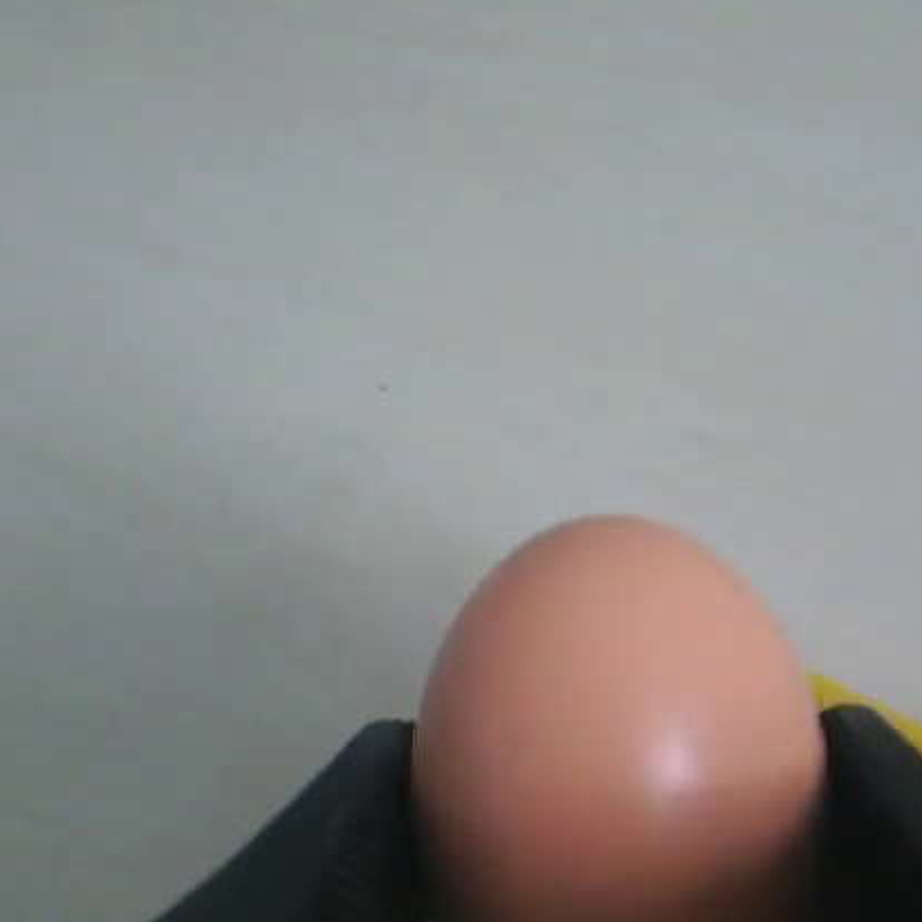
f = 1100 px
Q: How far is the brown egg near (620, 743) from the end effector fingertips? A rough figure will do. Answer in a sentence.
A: The gap between the jaw tips and the brown egg near (620, 743) is about 0.03 m.
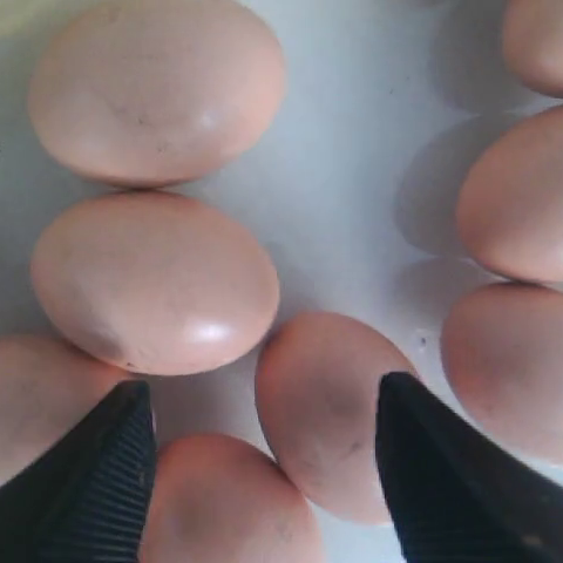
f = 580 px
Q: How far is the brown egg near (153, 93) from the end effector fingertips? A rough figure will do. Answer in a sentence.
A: The gap between the jaw tips and the brown egg near (153, 93) is about 0.07 m.
